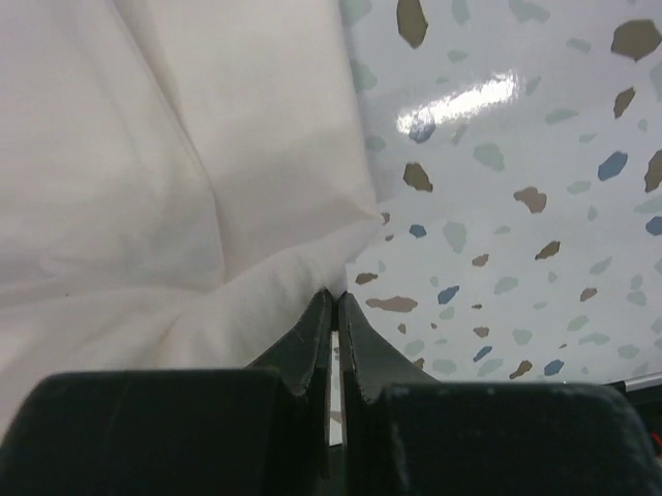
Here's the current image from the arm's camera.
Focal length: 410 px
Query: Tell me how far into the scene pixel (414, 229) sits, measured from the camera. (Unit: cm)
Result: 22.4 centimeters.
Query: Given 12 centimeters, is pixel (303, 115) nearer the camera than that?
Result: Nope.
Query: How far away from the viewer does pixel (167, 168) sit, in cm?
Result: 19.9 centimeters.
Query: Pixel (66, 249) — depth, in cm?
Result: 22.2 centimeters.
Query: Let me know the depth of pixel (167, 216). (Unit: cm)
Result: 21.2 centimeters.
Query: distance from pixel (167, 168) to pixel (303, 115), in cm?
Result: 7.3 centimeters.
